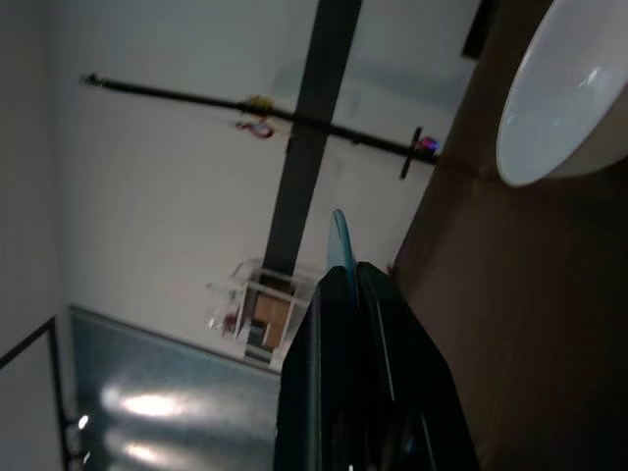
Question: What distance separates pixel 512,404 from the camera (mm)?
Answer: 243

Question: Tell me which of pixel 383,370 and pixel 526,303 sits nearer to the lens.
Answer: pixel 383,370

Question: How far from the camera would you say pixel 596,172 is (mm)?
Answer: 215

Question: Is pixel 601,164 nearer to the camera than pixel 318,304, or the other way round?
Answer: pixel 318,304

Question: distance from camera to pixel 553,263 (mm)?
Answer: 239

